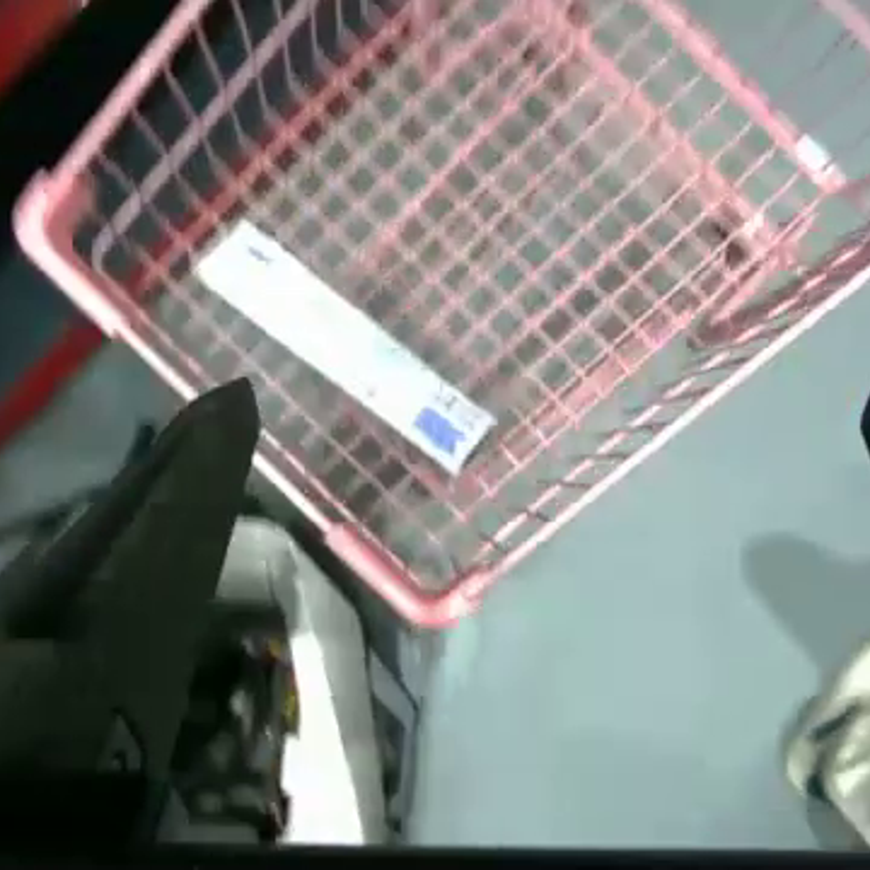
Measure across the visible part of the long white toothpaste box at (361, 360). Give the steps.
Physical span: about 19.8 cm
Edge pixels: (219, 245), (472, 450)
Span in pixels = sqrt((472 - 219)^2 + (450 - 245)^2) = 326 px
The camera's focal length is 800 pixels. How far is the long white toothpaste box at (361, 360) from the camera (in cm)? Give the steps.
Depth = focal length * physical span / span in pixels = 800 * 19.8 / 326 = 48.6 cm
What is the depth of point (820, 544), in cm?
115.5
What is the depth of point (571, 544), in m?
1.116
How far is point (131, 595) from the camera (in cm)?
8.7
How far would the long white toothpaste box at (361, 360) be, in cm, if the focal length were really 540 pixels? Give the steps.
Depth = focal length * physical span / span in pixels = 540 * 19.8 / 326 = 32.8 cm
